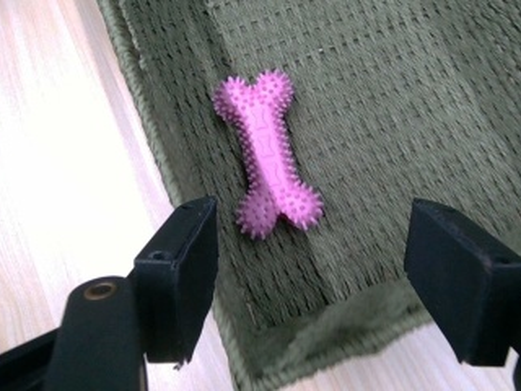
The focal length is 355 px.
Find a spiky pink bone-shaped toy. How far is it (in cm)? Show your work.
Pixel: (269, 155)
Opposite edges: (254, 82), (281, 216)
Size in pixels = sqrt((281 - 254)^2 + (216 - 82)^2) = 137 px
Actual size: about 9.7 cm
Depth = focal length * actual size / size in pixels = 355 * 9.7 / 137 = 25.1 cm
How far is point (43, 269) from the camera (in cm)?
25.6
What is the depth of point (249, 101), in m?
0.245
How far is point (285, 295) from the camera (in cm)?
24.7
